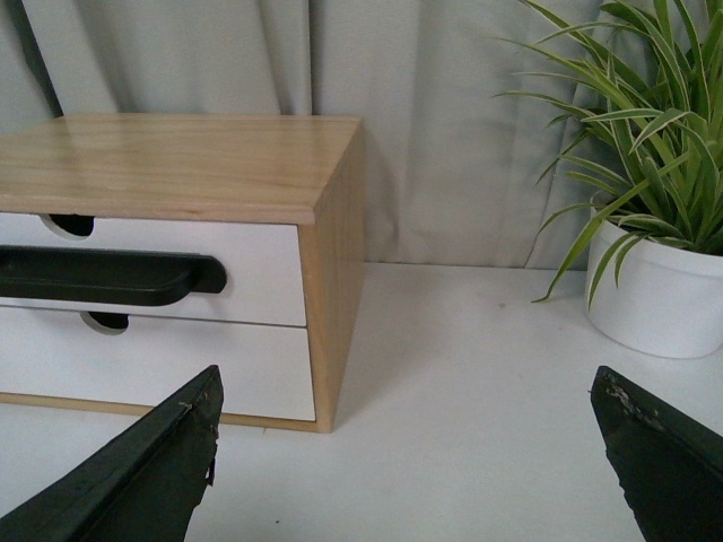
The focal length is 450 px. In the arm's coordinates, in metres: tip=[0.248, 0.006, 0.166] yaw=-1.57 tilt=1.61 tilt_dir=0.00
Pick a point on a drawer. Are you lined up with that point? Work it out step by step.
Drawer: pixel (259, 264)
Spot straight below the gripper: below the image
Error right in the image ~ -0.078 m
Error up in the image ~ 0.189 m
Image right, in the arm's axes = (cos(yaw), sin(yaw)) = (cos(-1.57), sin(-1.57)) = (0.001, -1.000)
Image up, in the arm's axes = (-sin(yaw), cos(yaw)) = (1.000, 0.001)
Move = error right * image right + error up * image up = -0.078 * (0.001, -1.000) + 0.189 * (1.000, 0.001) = (0.189, 0.078) m
Goal = tip + move = (0.248, 0.006) + (0.189, 0.078) = (0.437, 0.084) m
Distance to move = sqrt(0.189**2 + 0.078**2) = 0.204 m
Lined up (within 0.02 m)? 0.204 >= 0.02, so no
